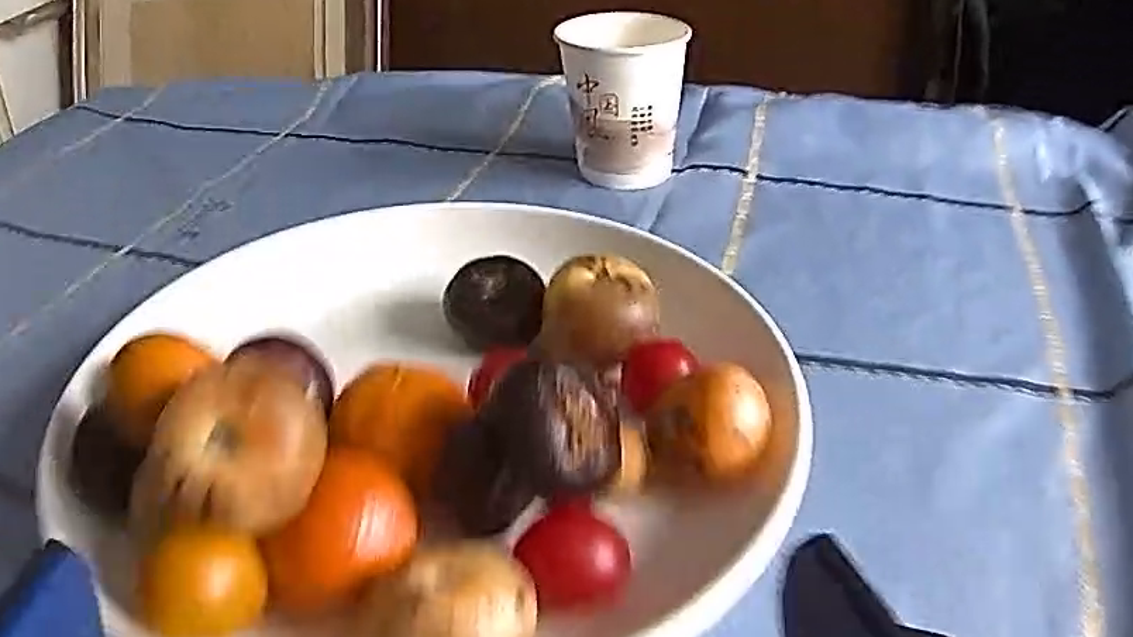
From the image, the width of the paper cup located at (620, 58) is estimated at 2 inches.
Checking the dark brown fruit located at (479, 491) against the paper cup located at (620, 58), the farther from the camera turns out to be the paper cup.
